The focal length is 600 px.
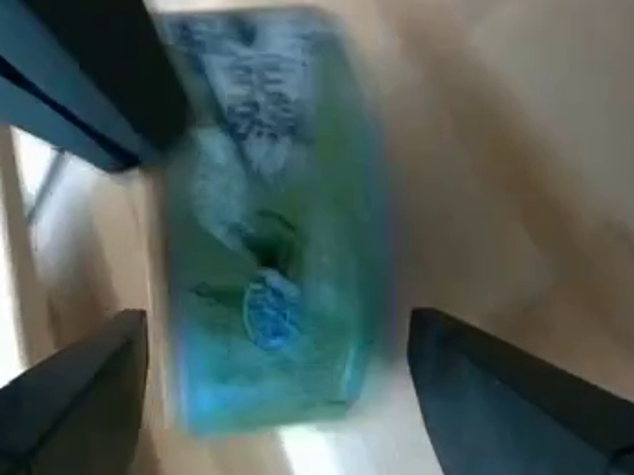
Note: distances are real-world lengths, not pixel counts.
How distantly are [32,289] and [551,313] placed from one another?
17.7 centimetres

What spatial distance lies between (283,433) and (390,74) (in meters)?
0.095

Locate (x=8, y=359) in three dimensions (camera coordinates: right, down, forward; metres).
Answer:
(-0.110, 0.044, 0.201)

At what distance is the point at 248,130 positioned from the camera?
0.081 m

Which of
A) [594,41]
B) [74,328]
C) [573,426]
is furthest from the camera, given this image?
[74,328]

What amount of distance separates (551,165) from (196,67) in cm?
6.8

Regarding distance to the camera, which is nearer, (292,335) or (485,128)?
(292,335)

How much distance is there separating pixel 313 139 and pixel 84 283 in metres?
0.214

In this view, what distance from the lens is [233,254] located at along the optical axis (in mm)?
80

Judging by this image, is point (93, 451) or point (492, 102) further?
point (492, 102)

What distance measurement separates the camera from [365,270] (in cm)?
8.5

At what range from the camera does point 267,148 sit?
0.267 ft

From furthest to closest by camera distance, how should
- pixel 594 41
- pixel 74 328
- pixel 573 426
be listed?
pixel 74 328 > pixel 594 41 > pixel 573 426

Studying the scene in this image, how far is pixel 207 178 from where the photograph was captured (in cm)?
7.9

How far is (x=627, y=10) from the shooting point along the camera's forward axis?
0.108 metres

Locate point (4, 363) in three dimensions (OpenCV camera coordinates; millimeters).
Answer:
(-114, 46, 205)

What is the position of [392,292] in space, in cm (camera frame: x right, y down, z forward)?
(1.6, 1.2, 13.8)

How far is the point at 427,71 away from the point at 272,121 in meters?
0.065

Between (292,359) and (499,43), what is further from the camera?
(499,43)

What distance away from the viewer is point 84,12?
2.55 inches

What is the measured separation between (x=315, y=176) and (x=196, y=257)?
1.9 cm

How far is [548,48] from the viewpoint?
0.117 meters

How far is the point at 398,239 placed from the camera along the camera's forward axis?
139 millimetres
